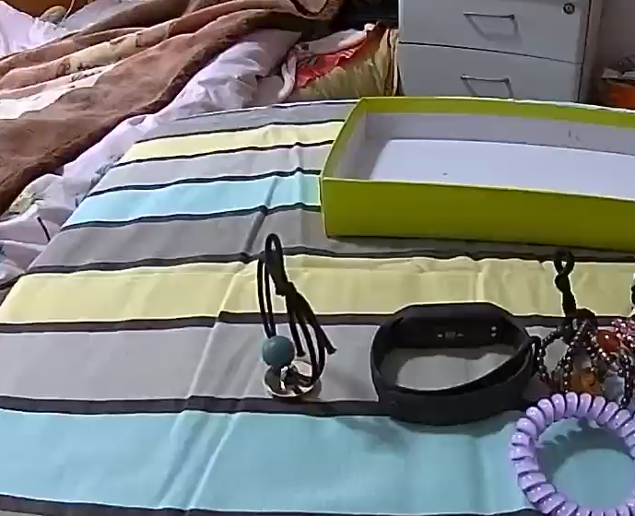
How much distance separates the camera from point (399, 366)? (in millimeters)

223

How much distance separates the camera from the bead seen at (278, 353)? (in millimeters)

221

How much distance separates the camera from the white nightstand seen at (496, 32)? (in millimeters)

1043

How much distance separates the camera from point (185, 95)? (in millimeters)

778

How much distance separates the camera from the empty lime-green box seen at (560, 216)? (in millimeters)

273

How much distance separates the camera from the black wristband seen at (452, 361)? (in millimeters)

222

